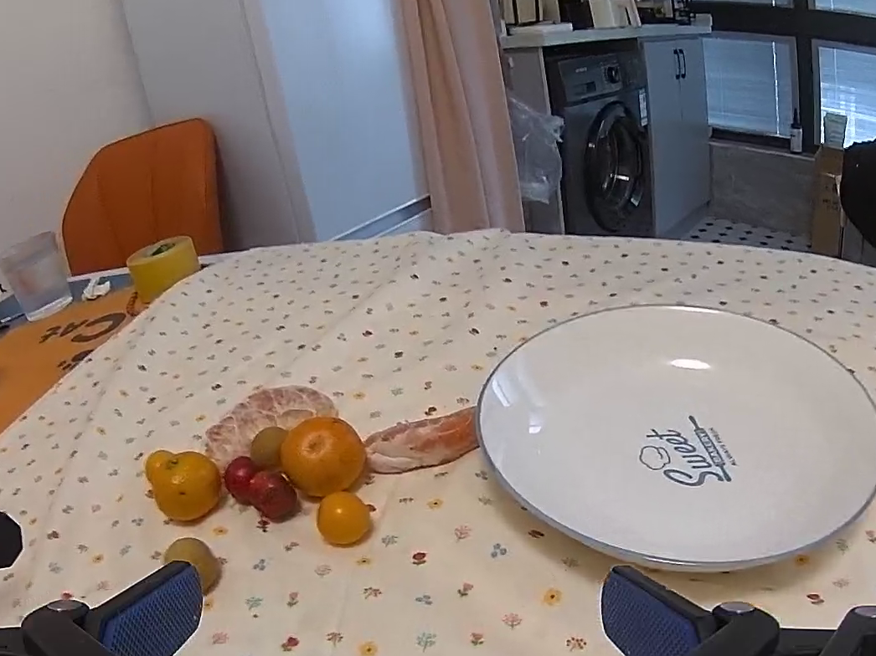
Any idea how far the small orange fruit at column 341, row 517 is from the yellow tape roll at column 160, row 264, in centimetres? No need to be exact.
About 47 cm.
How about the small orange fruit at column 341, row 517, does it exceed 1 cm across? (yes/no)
Yes.
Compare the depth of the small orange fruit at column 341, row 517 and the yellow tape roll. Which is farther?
The yellow tape roll.
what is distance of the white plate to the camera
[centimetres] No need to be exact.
About 31 cm.
